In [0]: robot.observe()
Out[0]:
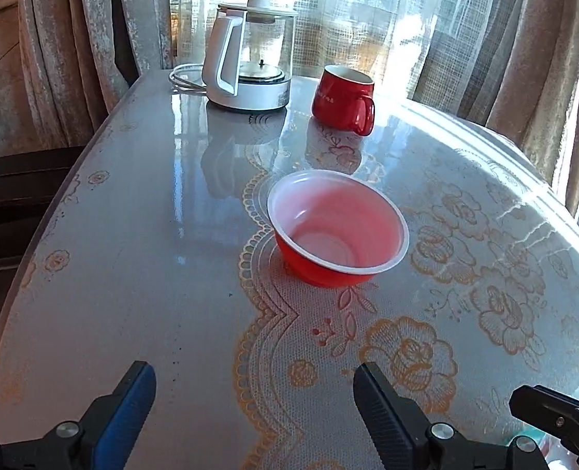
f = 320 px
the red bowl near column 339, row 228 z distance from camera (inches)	11.7
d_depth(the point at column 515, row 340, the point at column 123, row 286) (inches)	1.4
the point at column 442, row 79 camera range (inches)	33.8
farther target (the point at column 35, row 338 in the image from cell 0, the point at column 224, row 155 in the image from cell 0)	point at column 224, row 155 in the image from cell 0
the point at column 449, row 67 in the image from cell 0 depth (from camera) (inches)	32.6
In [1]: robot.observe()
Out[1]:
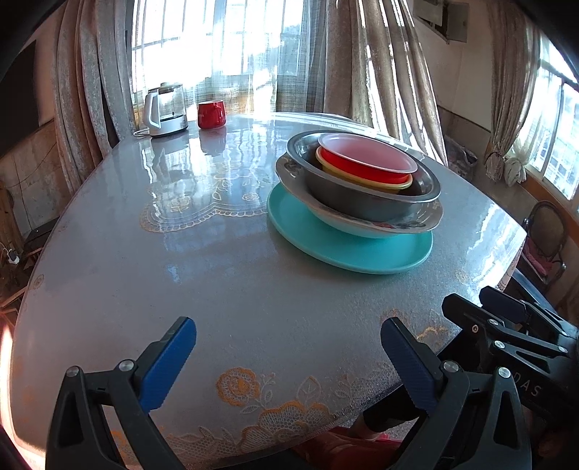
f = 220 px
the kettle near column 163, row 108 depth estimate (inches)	18.7
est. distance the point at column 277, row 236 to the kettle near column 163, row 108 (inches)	23.4
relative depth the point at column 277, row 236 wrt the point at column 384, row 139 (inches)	-15.7
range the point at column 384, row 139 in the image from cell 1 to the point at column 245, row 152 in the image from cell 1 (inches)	19.5
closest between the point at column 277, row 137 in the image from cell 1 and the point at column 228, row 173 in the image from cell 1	point at column 228, row 173 in the image from cell 1
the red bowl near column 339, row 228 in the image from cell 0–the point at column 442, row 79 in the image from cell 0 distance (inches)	34.9
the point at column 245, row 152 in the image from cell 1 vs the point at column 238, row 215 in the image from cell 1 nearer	point at column 238, row 215 in the image from cell 1
